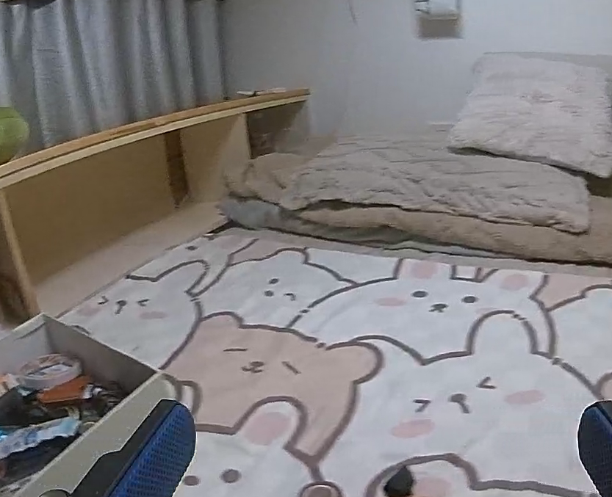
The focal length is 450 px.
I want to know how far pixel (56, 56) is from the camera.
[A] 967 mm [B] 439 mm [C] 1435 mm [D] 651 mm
[A] 967 mm
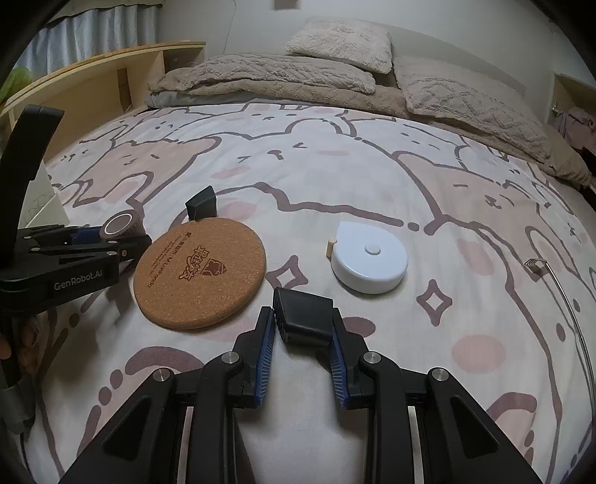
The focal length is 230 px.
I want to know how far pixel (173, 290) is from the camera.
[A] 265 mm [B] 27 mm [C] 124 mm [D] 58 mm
[C] 124 mm
